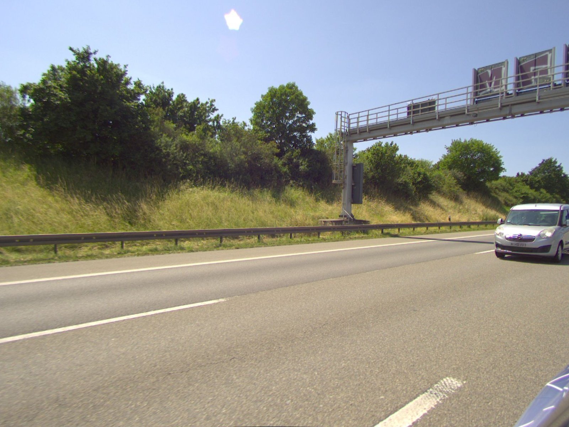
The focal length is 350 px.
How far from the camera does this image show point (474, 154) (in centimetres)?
5210

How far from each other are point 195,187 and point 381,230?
45.4 feet

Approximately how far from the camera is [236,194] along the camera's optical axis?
22916mm

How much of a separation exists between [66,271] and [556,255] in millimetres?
13888

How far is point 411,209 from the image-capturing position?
35.0 m

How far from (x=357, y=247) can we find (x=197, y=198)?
32.0 ft

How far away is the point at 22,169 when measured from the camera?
16.8 metres

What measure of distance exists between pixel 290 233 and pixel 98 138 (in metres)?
12.2

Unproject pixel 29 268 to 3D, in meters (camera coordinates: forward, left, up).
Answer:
(8.67, 6.39, -1.33)

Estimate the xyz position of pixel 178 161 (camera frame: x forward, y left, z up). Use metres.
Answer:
(22.49, 6.82, 3.23)

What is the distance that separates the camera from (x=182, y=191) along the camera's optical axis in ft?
67.9

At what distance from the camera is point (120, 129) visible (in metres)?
19.6

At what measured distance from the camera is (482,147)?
52967mm

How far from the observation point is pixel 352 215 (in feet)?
80.2

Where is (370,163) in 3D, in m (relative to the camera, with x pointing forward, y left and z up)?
(35.91, -8.67, 4.84)

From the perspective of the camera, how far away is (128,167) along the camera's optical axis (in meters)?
20.3

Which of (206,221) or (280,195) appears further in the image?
(280,195)

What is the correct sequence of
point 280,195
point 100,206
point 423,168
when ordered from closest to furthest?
point 100,206 < point 280,195 < point 423,168

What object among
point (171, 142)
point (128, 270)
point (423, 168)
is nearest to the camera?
point (128, 270)

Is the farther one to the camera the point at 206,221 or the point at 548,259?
the point at 206,221

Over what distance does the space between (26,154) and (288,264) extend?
16.5 meters

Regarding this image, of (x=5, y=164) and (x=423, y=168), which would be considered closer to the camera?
(x=5, y=164)

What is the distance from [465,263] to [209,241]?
11283 millimetres
